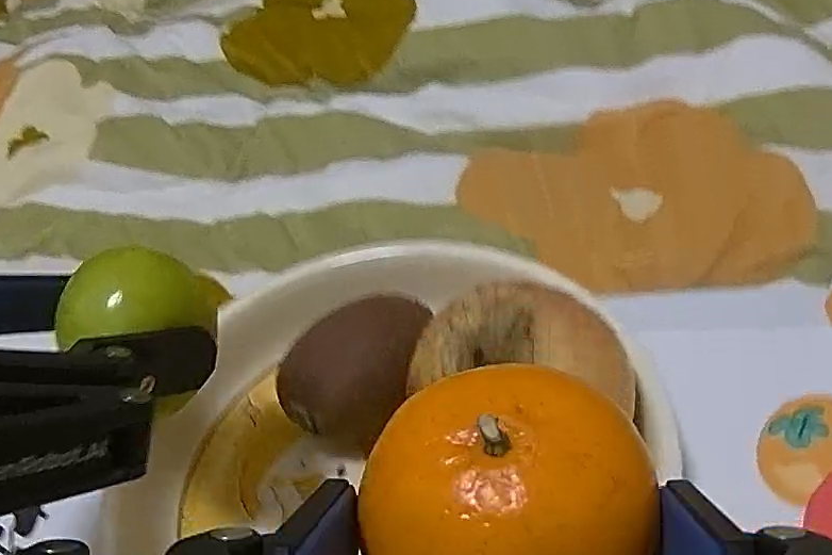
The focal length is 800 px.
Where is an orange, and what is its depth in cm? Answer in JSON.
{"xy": [509, 495], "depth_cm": 12.1}
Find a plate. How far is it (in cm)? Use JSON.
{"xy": [231, 461], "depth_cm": 29.0}
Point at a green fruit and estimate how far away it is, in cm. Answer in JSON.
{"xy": [130, 289], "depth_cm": 20.9}
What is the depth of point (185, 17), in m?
0.93
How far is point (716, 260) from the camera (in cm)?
57.3
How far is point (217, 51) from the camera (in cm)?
86.2
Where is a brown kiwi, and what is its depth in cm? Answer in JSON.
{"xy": [343, 370], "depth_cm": 27.4}
